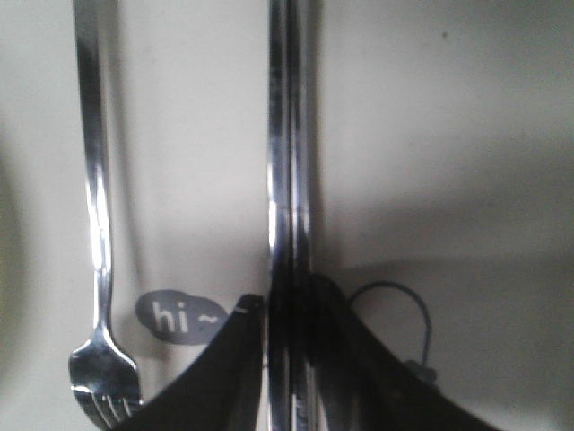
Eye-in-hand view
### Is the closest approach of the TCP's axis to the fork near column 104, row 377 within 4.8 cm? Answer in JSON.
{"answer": false}

